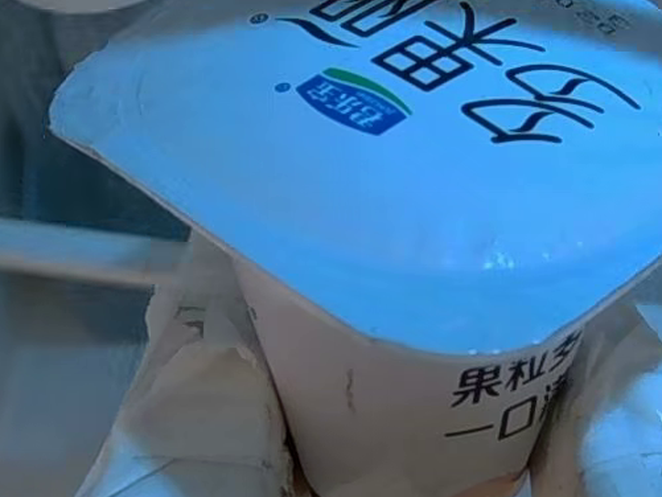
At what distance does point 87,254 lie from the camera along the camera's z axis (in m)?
0.169

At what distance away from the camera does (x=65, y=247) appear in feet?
0.555

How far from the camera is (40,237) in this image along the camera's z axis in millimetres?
170

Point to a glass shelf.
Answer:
(4, 246)

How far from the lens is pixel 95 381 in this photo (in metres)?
0.311

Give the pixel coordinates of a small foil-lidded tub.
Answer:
[427,102]
